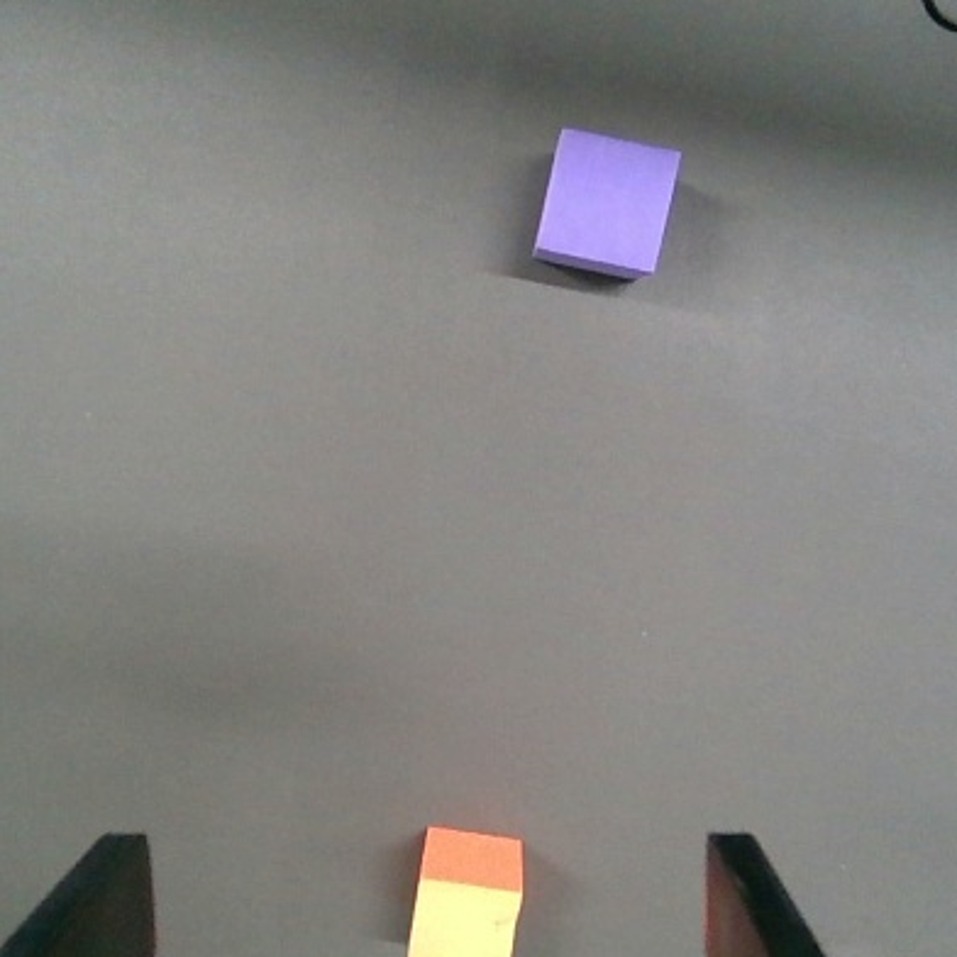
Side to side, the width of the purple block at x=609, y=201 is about seven centimetres.
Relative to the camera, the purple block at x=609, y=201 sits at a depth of forty-eight centimetres.
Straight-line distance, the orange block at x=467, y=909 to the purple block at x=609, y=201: forty centimetres.
